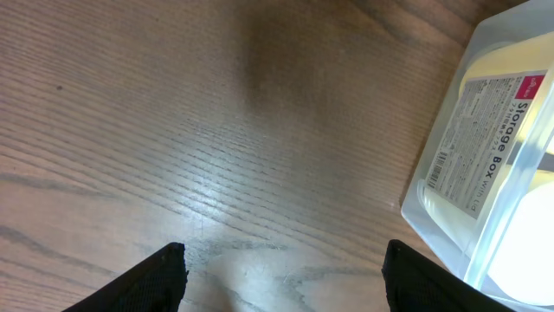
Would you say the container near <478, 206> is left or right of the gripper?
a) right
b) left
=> a
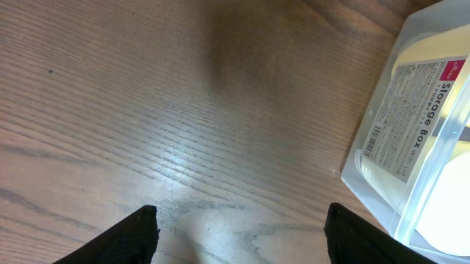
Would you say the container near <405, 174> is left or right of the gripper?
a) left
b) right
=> b
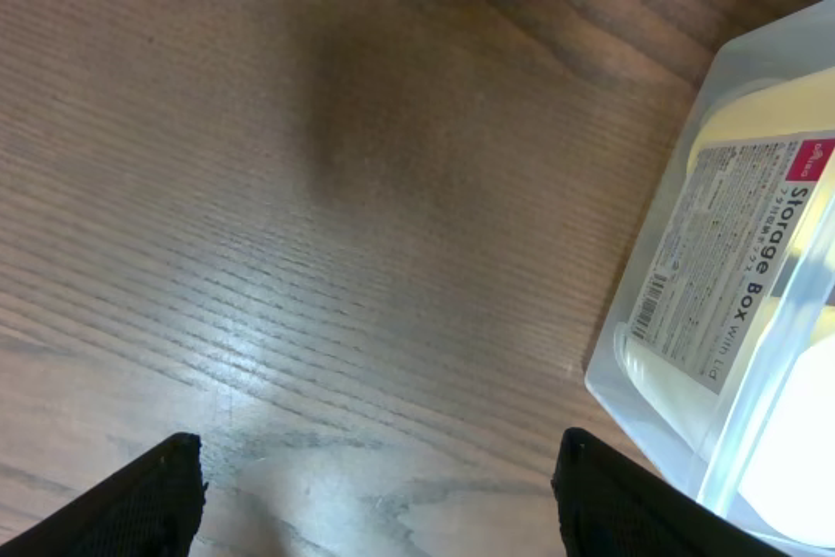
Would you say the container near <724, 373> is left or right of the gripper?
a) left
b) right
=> b
